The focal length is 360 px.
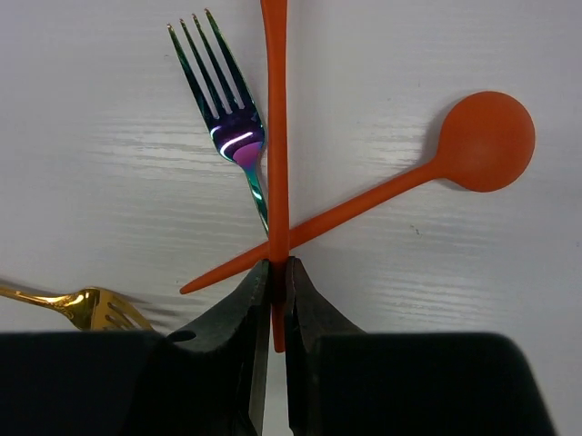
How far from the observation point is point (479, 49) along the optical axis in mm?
152

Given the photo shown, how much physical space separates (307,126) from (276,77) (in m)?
0.025

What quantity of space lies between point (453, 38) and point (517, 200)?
0.076 m

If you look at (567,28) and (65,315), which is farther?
(65,315)

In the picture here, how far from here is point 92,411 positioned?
1.15 inches

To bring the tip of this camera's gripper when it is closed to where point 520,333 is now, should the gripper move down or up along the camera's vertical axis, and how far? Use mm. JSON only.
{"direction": "down", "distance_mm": 35}

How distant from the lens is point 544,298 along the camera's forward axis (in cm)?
16.5

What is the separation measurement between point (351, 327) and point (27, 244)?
17.9cm

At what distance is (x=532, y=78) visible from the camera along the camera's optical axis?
0.152m

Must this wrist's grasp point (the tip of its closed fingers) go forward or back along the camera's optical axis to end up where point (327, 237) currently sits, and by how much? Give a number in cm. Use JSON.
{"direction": "forward", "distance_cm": 1.9}

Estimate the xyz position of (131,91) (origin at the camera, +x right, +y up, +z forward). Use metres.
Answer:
(-0.075, 0.060, 0.165)

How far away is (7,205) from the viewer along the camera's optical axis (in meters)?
0.178

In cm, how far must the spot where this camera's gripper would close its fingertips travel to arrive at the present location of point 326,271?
3.1

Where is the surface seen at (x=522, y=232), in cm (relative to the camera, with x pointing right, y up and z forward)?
(10.4, -0.6, 16.1)

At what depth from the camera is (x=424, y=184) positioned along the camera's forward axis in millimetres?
161

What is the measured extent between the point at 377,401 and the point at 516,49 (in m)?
0.173

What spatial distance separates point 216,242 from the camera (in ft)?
0.566

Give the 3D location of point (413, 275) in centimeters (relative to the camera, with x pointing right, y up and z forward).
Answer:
(5.6, -2.6, 16.8)

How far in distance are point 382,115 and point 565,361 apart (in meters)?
0.145

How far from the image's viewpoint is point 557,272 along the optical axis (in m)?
0.163

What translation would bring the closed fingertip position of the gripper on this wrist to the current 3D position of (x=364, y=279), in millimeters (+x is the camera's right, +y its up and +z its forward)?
(39, -9, 21)

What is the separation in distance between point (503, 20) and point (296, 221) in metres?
0.123

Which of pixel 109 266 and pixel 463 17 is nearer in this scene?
pixel 463 17

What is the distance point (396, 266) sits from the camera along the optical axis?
0.551 feet
